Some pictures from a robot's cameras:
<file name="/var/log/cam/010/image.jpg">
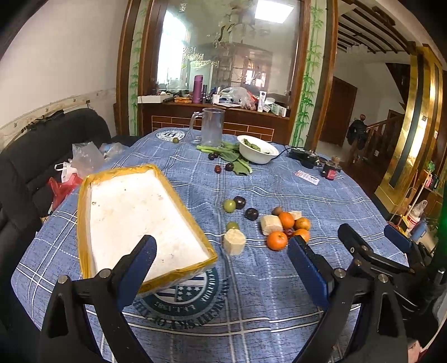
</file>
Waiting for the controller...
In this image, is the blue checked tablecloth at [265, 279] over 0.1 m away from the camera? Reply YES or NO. YES
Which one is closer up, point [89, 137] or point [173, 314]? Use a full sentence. The nearer to the camera, of point [89, 137] and point [173, 314], is point [173, 314].
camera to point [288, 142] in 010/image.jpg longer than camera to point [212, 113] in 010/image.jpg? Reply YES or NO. YES
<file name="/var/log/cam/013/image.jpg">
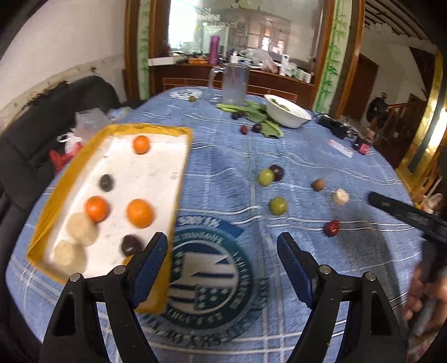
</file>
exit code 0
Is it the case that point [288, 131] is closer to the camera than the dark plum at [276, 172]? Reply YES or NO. NO
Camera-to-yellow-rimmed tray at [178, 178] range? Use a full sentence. In this image, the depth of the yellow-rimmed tray at [178, 178] is roughly 0.258 m.
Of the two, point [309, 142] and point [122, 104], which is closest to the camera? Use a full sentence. Of point [309, 142] and point [122, 104], the camera is closer to point [309, 142].
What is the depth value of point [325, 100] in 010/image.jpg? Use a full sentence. Point [325, 100] in 010/image.jpg is at a depth of 1.030 m.
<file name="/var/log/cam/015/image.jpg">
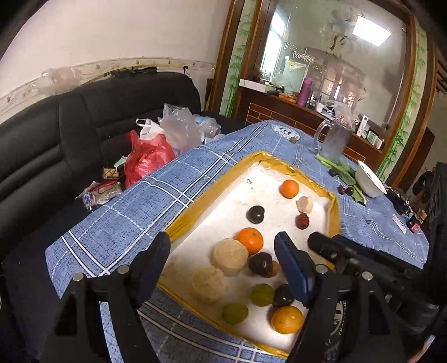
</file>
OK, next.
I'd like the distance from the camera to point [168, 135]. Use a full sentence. The scene depth at point [168, 135] is 0.681 m.
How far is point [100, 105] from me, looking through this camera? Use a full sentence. Looking through the camera, point [100, 105] is about 0.605 m away.
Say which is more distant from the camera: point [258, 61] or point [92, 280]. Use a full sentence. Comparing point [258, 61] with point [92, 280], the object at greater depth is point [258, 61].
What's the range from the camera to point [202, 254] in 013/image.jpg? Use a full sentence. Looking through the camera, point [202, 254] in 013/image.jpg is about 0.180 m away.
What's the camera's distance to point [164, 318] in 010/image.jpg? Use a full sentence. The distance between the lens and point [164, 318] in 010/image.jpg is 0.159 m.
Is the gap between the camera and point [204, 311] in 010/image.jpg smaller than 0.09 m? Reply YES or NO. NO
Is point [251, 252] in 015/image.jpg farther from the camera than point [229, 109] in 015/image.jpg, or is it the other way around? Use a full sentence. Comparing point [251, 252] in 015/image.jpg with point [229, 109] in 015/image.jpg, the object at greater depth is point [229, 109] in 015/image.jpg.
